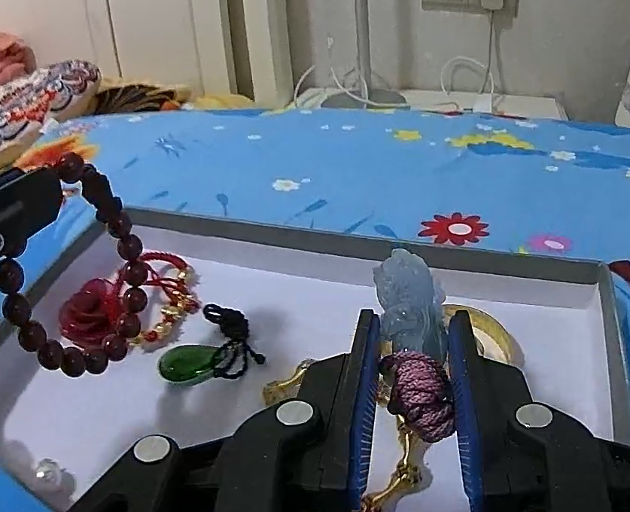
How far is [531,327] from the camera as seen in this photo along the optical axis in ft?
0.654

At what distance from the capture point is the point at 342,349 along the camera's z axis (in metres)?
0.211

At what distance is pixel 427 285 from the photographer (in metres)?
0.126

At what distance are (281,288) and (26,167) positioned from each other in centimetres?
35.1

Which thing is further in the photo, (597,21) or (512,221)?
(597,21)

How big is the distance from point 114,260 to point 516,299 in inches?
9.36

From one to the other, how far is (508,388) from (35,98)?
86.6cm

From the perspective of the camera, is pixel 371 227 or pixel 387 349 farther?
pixel 371 227

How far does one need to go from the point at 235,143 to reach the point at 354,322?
0.731ft

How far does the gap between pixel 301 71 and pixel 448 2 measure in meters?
0.329

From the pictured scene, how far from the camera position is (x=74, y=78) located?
748mm

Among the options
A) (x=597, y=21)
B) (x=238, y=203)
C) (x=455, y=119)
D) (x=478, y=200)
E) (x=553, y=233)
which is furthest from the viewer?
(x=597, y=21)

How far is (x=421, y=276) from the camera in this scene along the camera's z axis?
128mm

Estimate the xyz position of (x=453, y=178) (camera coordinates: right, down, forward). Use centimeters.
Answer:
(9.6, -5.4, 31.0)

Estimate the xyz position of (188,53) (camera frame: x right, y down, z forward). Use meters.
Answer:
(-0.289, -0.420, 0.910)

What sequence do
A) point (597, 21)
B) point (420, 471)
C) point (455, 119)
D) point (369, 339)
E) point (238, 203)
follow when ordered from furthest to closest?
point (597, 21) → point (455, 119) → point (238, 203) → point (420, 471) → point (369, 339)

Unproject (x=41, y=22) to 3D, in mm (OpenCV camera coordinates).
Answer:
(-778, -582, 977)

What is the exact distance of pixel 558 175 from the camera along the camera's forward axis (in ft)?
0.977

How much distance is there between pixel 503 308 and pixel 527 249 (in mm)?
56

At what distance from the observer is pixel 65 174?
0.148 metres

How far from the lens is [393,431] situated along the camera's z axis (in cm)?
17.6

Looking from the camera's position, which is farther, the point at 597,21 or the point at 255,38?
the point at 255,38

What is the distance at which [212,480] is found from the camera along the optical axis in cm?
7.3
